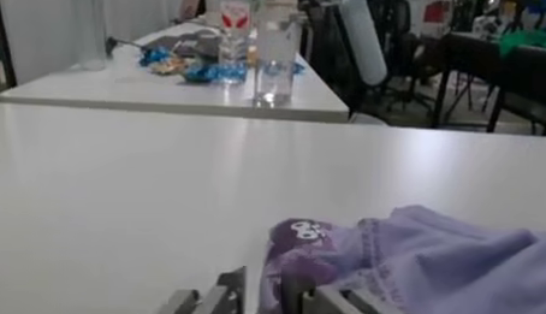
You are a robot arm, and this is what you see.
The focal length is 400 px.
Could you estimate how far the spot at 476,201 is from the camera? I need it in centimetres. Round it.
That's 38 cm.
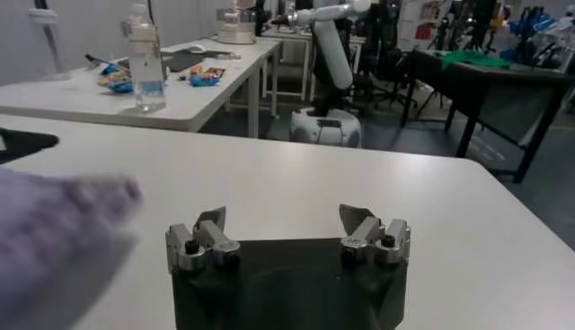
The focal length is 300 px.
Could you estimate how far the spot at 70,303 is from the camera? I need it in centimetres. Round it.
That's 26 cm.
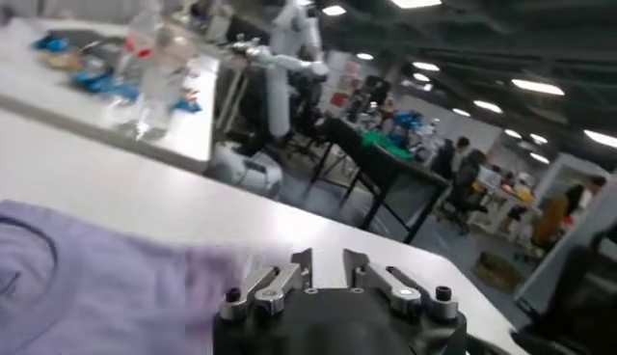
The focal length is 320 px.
Could you estimate how far the spot at 497,276 is from the camera? I need it in centimetres. Round it.
That's 285 cm.
